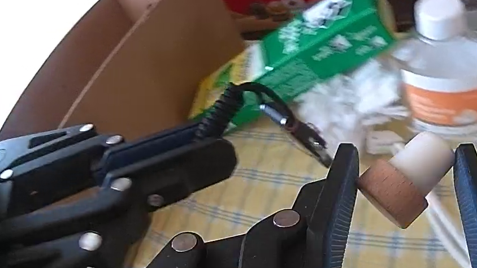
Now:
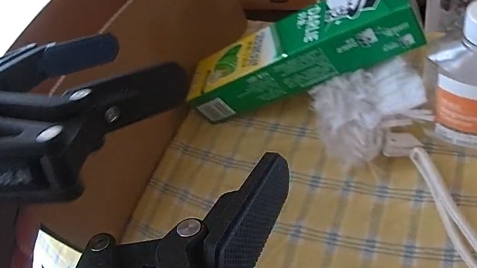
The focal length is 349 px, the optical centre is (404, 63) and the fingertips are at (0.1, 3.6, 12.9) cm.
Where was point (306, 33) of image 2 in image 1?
[286, 46]
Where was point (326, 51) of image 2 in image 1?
[305, 60]
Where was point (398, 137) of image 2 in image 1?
[380, 134]
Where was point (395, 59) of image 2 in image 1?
[370, 61]
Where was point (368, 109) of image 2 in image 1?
[347, 111]
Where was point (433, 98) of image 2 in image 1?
[404, 94]
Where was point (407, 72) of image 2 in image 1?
[381, 73]
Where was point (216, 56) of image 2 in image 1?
[214, 75]
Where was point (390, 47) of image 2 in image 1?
[363, 51]
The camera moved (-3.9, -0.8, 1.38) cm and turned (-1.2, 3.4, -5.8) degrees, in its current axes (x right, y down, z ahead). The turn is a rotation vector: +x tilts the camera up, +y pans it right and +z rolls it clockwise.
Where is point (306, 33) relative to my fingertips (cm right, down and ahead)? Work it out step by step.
Same point in image 1: (286, 46)
Lens distortion: small
With the camera's turn undone = (286, 46) rotated by (1.2, -3.4, 5.8) degrees = (265, 25)
Shift in x = 265 − 306 = -41 px
Pixels from centre = 265 − 404 = -139 px
Depth = (focal length × move right − pixels from centre × move ahead) / shift = (349 × (-3.9) − (-139) × 1.38) / (-41) = (-1361.1 − (-191.82)) / (-41) = -1169.28 / (-41) = 28.5 cm
Right of the camera ≈ -8.3 cm
Down from the camera ≈ -2.5 cm
From the fingertips = (right, down, depth) − fingertips = (-8.3, -2.5, 28.5) − (0.1, 3.6, 12.9) = (-8.4, -6.1, 15.6) cm
Between the fingers? no
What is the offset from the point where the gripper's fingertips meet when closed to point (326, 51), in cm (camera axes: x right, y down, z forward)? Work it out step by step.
Same point in image 1: (305, 60)
Lens distortion: small
With the camera's turn undone = (305, 60) rotated by (1.2, -3.4, 5.8) degrees = (283, 41)
Shift in x = 283 − 326 = -43 px
Pixels from centre = 283 − 404 = -121 px
Depth = (focal length × move right − pixels from centre × move ahead) / shift = (349 × (-3.9) − (-121) × 1.38) / (-43) = (-1361.1 − (-166.98)) / (-43) = -1194.12 / (-43) = 27.8 cm
Right of the camera = (x − centre x) × depth / focal length = (326 − 404) × 27.8 / 349 = -6.2 cm
Down from the camera = (y − centre y) × depth / focal length = (51 − 63) × 27.8 / 349 = -1.0 cm
From the fingertips = (right, down, depth) − fingertips = (-6.2, -1.0, 27.8) − (0.1, 3.6, 12.9) = (-6.3, -4.6, 14.9) cm
Between the fingers? no
